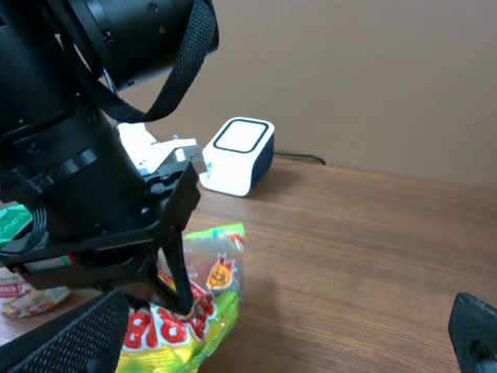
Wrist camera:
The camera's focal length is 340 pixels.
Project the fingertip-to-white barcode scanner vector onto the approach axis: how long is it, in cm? 40.5 cm
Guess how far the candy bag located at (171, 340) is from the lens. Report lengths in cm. 21.4 cm
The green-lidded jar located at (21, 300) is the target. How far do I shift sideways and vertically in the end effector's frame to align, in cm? left: 23.4 cm and down: 14.1 cm
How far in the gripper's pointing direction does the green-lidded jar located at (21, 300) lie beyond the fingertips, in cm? 14.8 cm
